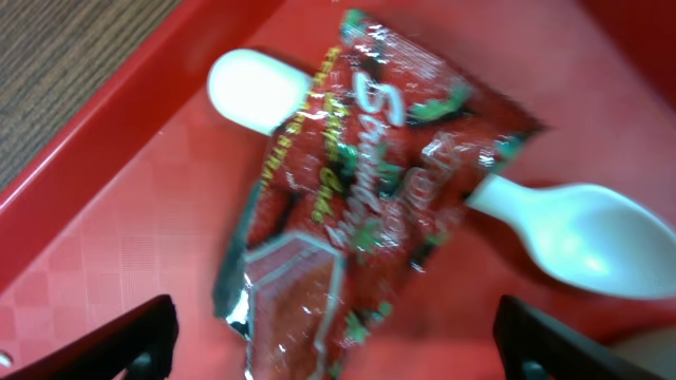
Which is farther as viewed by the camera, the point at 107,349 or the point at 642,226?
the point at 642,226

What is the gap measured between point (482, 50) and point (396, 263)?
0.073 meters

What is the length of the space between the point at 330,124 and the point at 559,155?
8.0cm

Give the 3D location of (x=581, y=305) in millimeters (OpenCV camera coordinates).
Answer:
(86, 41, 121)

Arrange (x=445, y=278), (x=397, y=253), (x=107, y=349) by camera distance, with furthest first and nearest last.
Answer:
(x=445, y=278) > (x=397, y=253) > (x=107, y=349)

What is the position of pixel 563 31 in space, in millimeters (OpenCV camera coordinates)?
(72, -51, 108)

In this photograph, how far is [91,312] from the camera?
11.7 centimetres

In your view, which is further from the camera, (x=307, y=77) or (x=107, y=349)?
(x=307, y=77)

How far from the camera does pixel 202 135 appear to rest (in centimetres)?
11.1

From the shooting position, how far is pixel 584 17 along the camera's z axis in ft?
0.354

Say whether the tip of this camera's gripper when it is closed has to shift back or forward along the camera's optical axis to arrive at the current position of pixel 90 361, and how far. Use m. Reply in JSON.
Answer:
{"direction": "back", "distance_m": 0.032}

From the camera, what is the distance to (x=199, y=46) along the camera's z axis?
0.333 ft

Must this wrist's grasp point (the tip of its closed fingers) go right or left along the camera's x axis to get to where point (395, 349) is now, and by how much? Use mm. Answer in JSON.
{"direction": "right", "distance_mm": 21}

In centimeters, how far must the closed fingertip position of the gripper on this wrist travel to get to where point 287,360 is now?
1.9

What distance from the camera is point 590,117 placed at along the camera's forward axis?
0.112 m

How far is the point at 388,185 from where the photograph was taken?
0.296 feet

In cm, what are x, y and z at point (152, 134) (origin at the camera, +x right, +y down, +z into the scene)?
(-6.0, -1.8, 11.0)

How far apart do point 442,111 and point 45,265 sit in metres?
0.136

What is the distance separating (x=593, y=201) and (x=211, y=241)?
125mm

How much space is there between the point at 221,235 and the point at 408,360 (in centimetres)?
7.9

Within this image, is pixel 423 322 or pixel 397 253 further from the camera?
pixel 423 322

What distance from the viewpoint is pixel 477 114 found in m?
0.085

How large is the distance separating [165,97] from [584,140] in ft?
0.447

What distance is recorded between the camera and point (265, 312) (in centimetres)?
9.3

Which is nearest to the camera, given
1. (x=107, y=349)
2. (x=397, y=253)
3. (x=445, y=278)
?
(x=107, y=349)

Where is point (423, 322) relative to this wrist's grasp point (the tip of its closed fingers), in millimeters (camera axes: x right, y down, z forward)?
(31, 13, 25)

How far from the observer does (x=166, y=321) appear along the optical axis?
0.296ft
